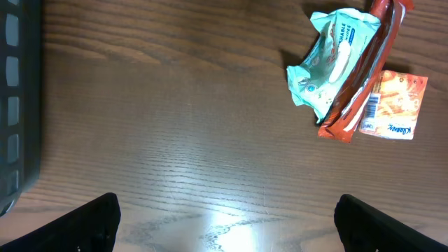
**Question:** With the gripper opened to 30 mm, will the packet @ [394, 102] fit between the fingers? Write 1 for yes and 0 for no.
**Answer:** 0

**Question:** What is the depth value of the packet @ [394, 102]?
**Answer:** It's about 250 mm away.

